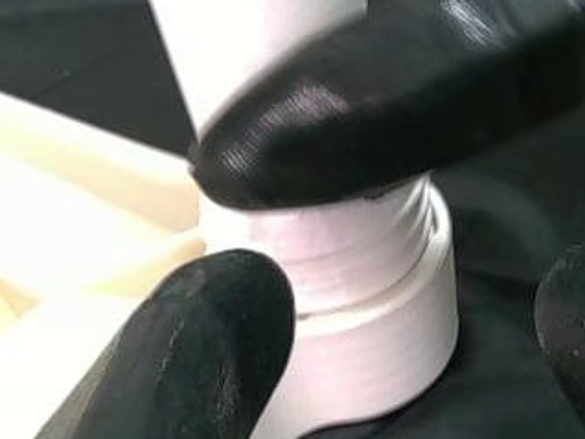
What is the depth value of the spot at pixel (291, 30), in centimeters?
About 12.2 cm.
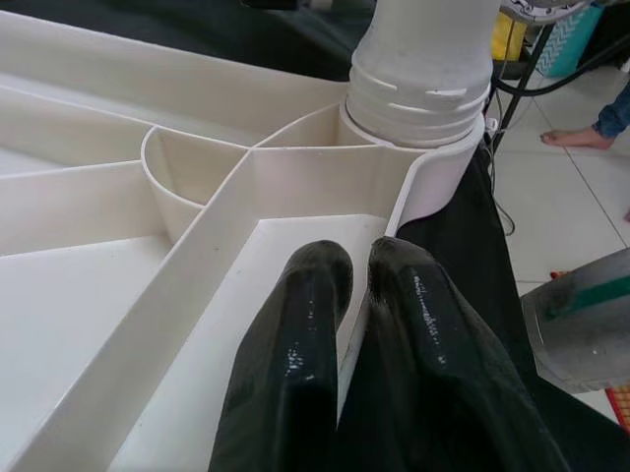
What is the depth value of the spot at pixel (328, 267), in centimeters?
About 8.3 cm.
